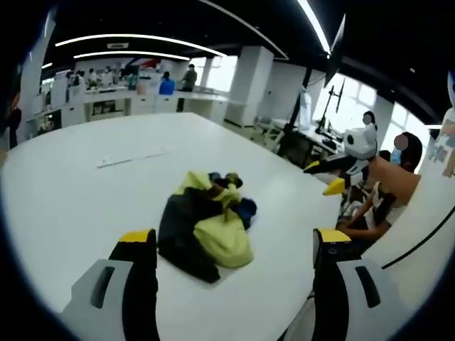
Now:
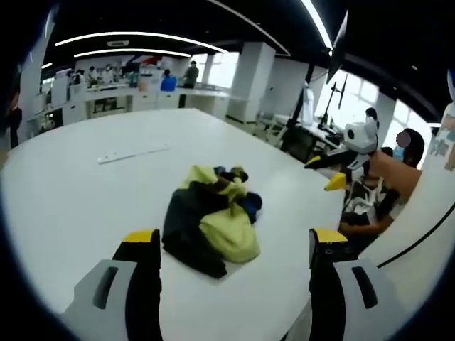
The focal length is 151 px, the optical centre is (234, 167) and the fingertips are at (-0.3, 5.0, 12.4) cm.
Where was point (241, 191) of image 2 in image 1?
[235, 197]
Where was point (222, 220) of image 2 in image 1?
[216, 226]
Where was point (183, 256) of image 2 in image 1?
[177, 261]
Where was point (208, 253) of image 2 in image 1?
[202, 258]
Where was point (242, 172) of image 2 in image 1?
[237, 178]
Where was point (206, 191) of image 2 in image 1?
[201, 197]
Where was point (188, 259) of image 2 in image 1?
[183, 265]
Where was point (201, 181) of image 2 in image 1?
[196, 187]
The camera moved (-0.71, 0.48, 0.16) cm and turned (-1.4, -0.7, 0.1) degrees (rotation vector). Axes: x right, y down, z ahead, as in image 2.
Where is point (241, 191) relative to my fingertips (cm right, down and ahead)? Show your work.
Match in image 1: (235, 197)
Lens distortion: small
Without the rotation = (235, 197) rotated by (1.4, 0.7, -0.1) degrees = (237, 193)
Parallax in x = 237 - 241 = -4 px, too small to triangulate
Depth ≈ 30.7 cm
Right of the camera = (x - centre x) * depth / focal length = (241 - 234) * 30.7 / 151 = 1.4 cm
Down from the camera = (y - centre y) * depth / focal length = (191 - 167) * 30.7 / 151 = 4.9 cm
From the fingertips = (right, down, depth) - fingertips = (1.4, 4.9, 30.7) - (-0.3, 5.0, 12.4) = (1.7, -0.1, 18.3) cm
Between the fingers? no
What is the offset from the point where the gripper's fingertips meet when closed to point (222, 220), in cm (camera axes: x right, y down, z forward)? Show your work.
Match in image 1: (216, 226)
Lens distortion: small
Without the rotation = (216, 226) rotated by (1.4, 0.7, -0.1) degrees = (218, 222)
Parallax in x = 218 - 222 = -4 px, too small to triangulate
Depth ≈ 24.0 cm
Right of the camera ≈ -2.0 cm
Down from the camera ≈ 8.9 cm
From the fingertips = (right, down, depth) - fingertips = (-2.0, 8.9, 24.0) - (-0.3, 5.0, 12.4) = (-1.7, 3.9, 11.6) cm
Between the fingers? no
